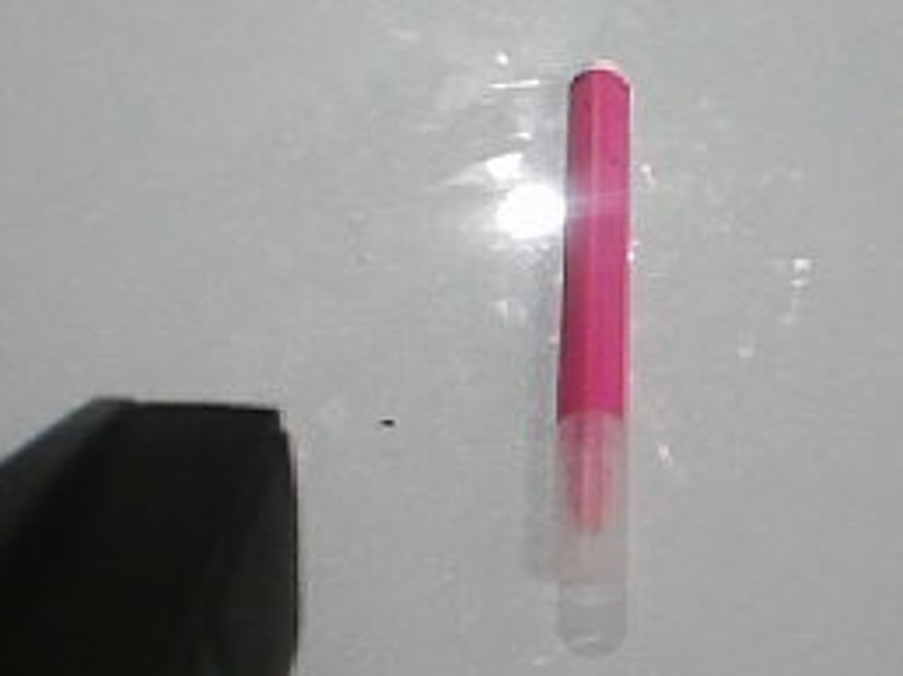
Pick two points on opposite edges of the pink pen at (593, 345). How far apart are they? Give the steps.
Actual size ≈ 14.2 cm
Edge pixels: (593, 68), (593, 649)
Apparent size = 649 − 68 = 581 px
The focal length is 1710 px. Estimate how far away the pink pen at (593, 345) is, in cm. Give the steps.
Distance = focal length × actual size / apparent size = 1710 × 14.2 / 581 = 41.8 cm
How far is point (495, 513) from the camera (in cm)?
38.4
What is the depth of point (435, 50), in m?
0.45
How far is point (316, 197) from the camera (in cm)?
42.6
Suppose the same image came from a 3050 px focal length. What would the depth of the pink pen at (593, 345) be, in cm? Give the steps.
Distance = focal length × actual size / apparent size = 3050 × 14.2 / 581 = 74.5 cm
